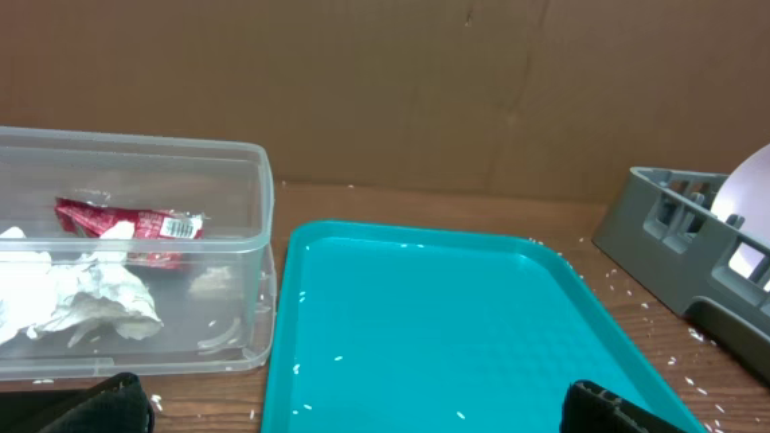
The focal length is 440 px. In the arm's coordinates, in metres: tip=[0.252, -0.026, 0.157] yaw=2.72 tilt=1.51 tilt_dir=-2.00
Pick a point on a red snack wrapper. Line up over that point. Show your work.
Red snack wrapper: pixel (88, 219)
Going straight down, the gripper lands: below the picture
Offset right in the picture ~ -0.218 m
Offset up in the picture ~ 0.271 m
Picture right, in the arm's axes = (cos(yaw), sin(yaw)) = (cos(2.72), sin(2.72)) = (-0.912, 0.409)
Picture up, in the arm's axes = (-sin(yaw), cos(yaw)) = (-0.409, -0.912)
Move = offset right * picture right + offset up * picture up = -0.218 * (-0.912, 0.409) + 0.271 * (-0.409, -0.912) = (0.088, -0.336) m
Goal = tip + move = (0.252, -0.026) + (0.088, -0.336) = (0.340, -0.362) m
Length of the move = sqrt(0.088**2 + (-0.336)**2) = 0.347 m
Lined up before moving (within 0.02 m)? 0.347 >= 0.02, so no
